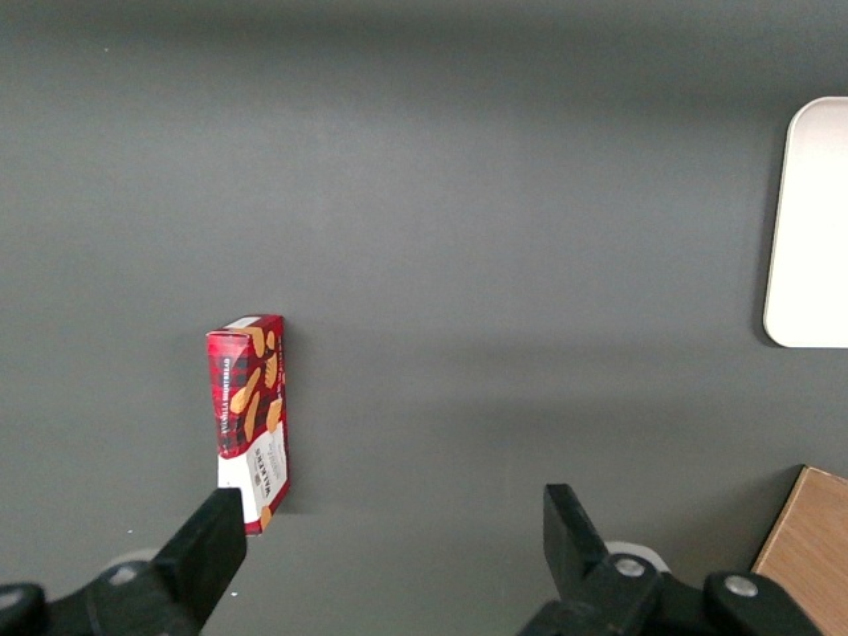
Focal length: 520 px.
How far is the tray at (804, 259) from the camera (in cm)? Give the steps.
Actual size ≈ 25.0 cm
Opposite edges: (804, 106), (804, 347)
Size in pixels = 347 - 106 = 241 px
Depth = focal length · actual size / size in pixels = 520 · 25.0 / 241 = 53.9 cm
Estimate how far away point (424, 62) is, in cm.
50.8
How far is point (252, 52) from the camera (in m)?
0.506
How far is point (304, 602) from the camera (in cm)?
59.9
